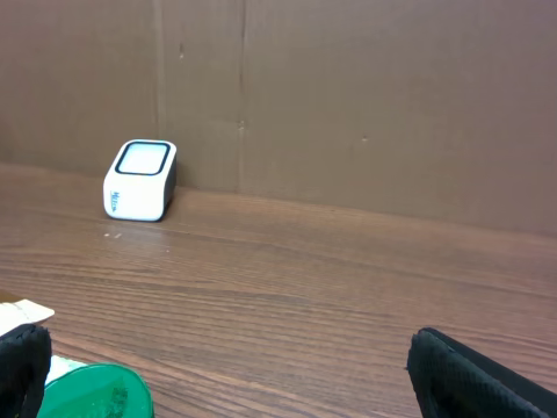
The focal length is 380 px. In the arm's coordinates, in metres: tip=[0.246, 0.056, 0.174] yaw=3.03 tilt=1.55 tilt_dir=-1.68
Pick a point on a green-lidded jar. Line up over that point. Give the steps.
Green-lidded jar: at (99, 390)
Going straight down, the gripper lands: below the image
Gap right in the image: about -0.068 m
Gap up in the image: about 0.067 m
Image right, in the arm's axes = (cos(yaw), sin(yaw)) = (cos(3.03), sin(3.03)) = (-0.994, 0.111)
Image up, in the arm's axes = (-sin(yaw), cos(yaw)) = (-0.111, -0.994)
Move = gap right * image right + gap up * image up = -0.068 * (-0.994, 0.111) + 0.067 * (-0.111, -0.994) = (0.060, -0.074) m
New position = tip + move = (0.246, 0.056) + (0.060, -0.074) = (0.306, -0.018) m
Distance to move = sqrt(0.060^2 + (-0.074)^2) = 0.095 m
Lined up already (within 0.02 m)? 0.095 >= 0.02, so no
